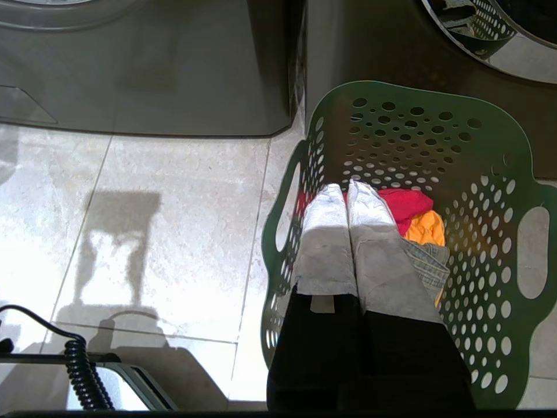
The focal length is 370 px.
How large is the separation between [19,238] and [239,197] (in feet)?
1.398

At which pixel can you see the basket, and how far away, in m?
(481, 191), 0.504 m

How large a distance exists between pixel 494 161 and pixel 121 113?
657 millimetres

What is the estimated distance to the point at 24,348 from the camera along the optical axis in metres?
0.690

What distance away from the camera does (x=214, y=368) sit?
0.655 m

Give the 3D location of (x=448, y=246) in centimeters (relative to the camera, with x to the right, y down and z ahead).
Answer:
(28.4, 6.2, 59.6)

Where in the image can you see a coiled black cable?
[78,366]

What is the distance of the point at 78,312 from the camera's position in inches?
27.81

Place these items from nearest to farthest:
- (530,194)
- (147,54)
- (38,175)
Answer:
(530,194), (147,54), (38,175)

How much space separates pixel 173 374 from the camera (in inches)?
25.86

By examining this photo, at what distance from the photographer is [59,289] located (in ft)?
2.372

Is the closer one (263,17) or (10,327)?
(263,17)

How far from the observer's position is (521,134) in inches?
15.99

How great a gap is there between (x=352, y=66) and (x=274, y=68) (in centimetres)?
14.4

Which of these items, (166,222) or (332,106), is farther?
(166,222)

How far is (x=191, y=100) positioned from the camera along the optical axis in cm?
69.6

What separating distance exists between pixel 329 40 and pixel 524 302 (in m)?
0.400

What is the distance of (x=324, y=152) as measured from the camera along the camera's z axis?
21.35 inches

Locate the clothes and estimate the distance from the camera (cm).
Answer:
(418, 221), 61.0 cm

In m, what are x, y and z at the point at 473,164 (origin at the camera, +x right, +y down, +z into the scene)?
(0.279, -0.063, 0.508)
